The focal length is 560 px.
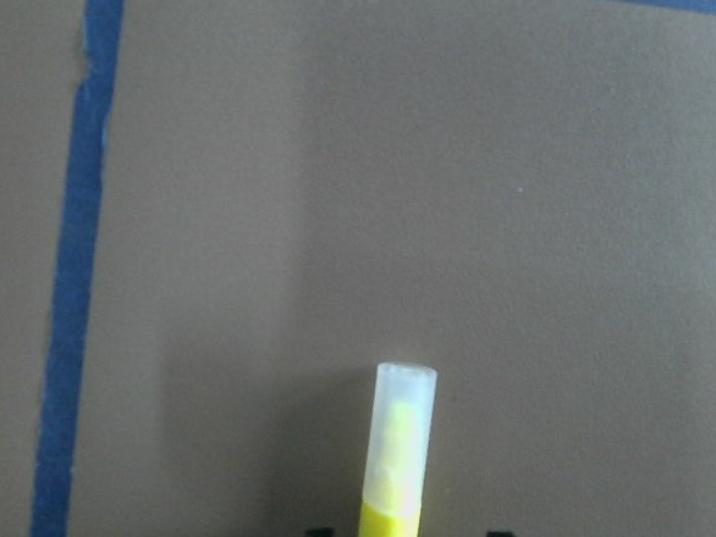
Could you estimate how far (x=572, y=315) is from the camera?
15.7cm

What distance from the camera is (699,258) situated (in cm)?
15.7

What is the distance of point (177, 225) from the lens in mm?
153

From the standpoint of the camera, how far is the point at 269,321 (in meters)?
0.155

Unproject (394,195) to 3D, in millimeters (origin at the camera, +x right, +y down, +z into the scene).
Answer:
(10, -20, 154)

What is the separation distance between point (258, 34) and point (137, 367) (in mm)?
96

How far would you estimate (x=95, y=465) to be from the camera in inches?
6.13

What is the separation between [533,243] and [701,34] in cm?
7.4

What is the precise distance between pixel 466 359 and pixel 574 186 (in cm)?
5.6

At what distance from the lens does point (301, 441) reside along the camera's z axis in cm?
15.7

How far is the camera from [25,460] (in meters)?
0.155

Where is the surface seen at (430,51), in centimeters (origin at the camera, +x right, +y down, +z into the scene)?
(2.0, -5.9, 15.2)

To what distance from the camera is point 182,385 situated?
0.509 ft

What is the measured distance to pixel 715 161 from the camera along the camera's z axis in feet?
0.511

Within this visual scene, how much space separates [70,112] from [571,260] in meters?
0.142

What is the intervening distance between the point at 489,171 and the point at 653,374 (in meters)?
0.073

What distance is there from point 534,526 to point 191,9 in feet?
0.560

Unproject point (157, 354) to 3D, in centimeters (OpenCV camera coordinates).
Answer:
(-5.5, 2.3, 15.4)
